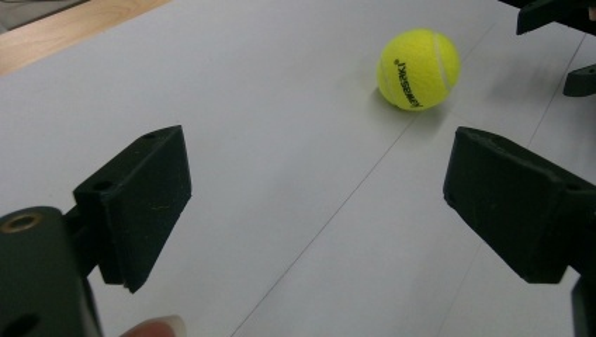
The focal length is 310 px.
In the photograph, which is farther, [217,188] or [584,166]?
[584,166]

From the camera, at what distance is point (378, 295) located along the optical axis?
18.6 cm

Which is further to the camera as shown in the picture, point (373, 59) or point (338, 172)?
point (373, 59)

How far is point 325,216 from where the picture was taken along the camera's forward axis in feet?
0.695

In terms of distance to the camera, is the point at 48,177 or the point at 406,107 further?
the point at 406,107

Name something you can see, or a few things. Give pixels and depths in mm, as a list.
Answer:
- ball (419, 68): 232 mm

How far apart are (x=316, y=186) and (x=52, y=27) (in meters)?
0.356

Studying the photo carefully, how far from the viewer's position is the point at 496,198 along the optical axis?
78 mm

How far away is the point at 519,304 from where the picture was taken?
0.192 meters

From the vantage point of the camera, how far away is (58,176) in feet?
0.700

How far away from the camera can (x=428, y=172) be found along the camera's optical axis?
243 millimetres

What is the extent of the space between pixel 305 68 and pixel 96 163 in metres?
0.199

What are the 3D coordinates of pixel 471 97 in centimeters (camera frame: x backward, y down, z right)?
(-29.9, -7.0, 17.3)

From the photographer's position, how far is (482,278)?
0.650 ft

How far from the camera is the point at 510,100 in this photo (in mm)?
302

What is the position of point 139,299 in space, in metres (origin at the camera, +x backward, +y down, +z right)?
(-0.172, 0.075, -0.089)

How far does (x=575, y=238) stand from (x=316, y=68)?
0.876 feet

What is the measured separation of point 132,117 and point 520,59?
409 mm
